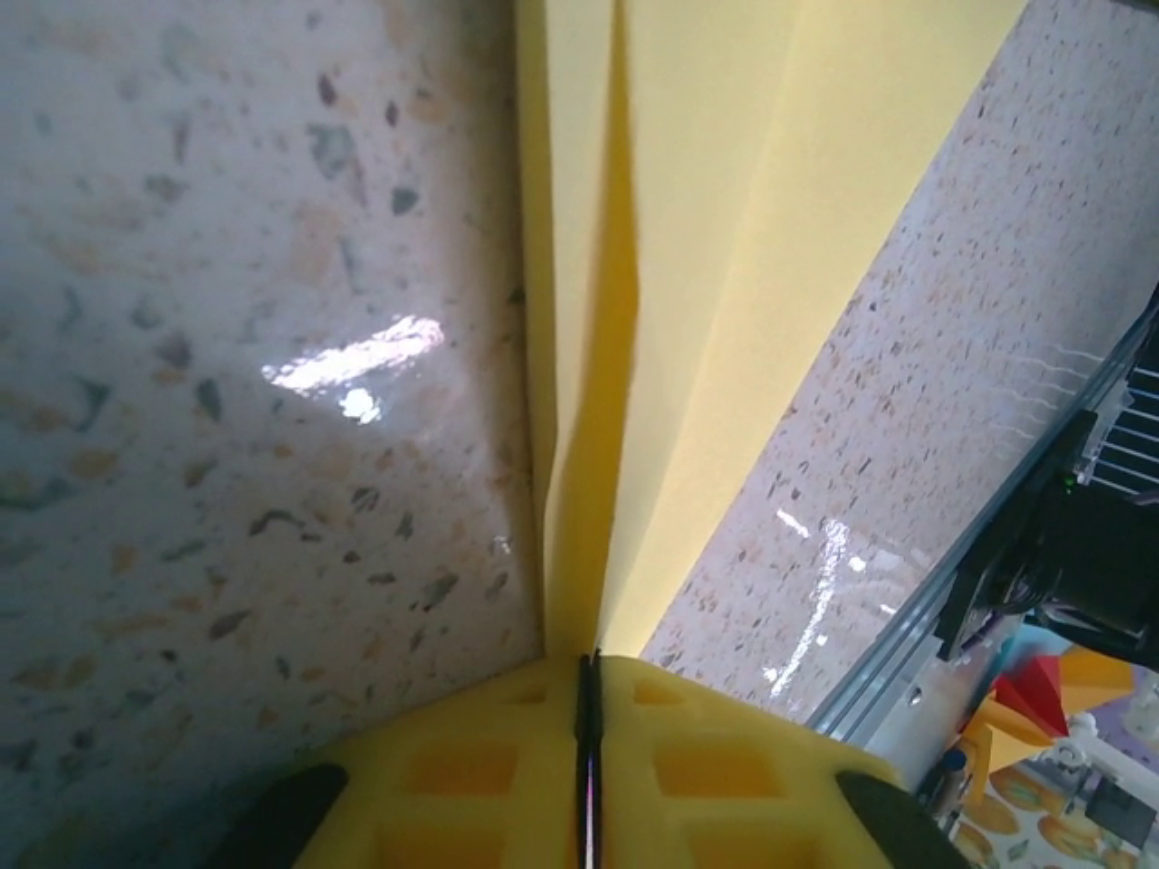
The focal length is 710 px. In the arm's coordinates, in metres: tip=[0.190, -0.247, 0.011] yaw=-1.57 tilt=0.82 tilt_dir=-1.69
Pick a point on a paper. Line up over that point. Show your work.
Paper: at (725, 272)
Going straight down, the gripper lands at: (568, 676)
Gap right in the image: about 0.025 m
Gap up in the image: about 0.051 m
Image right, in the arm's axes = (cos(yaw), sin(yaw)) = (cos(-1.57), sin(-1.57)) = (0.001, -1.000)
Image up, in the arm's axes = (-sin(yaw), cos(yaw)) = (1.000, 0.001)
Move = gap right * image right + gap up * image up = 0.025 * (0.001, -1.000) + 0.051 * (1.000, 0.001) = (0.051, -0.025) m
Target = tip + move = (0.190, -0.247) + (0.051, -0.025) = (0.241, -0.272) m
Distance to move = sqrt(0.051^2 + (-0.025)^2) = 0.057 m
Already lined up (within 0.02 m)? 0.057 >= 0.02, so no
